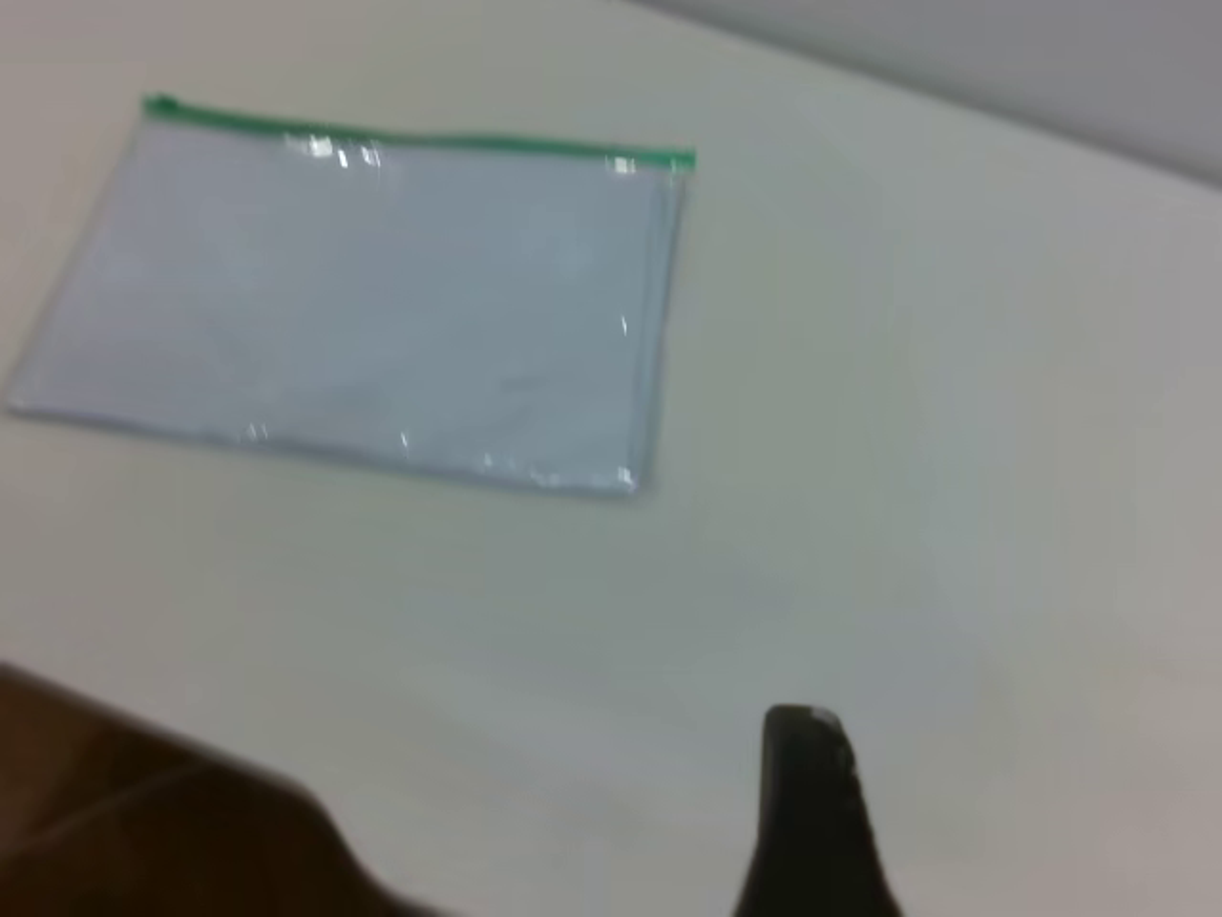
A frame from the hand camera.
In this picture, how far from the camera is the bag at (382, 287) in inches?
24.1 inches
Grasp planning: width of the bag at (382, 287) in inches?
12.0 inches
